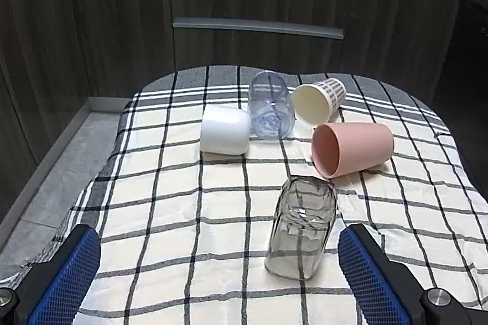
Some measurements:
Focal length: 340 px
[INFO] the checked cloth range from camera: 12 inches
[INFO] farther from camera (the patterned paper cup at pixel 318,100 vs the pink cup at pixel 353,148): the patterned paper cup
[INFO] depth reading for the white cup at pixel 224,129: 17 inches
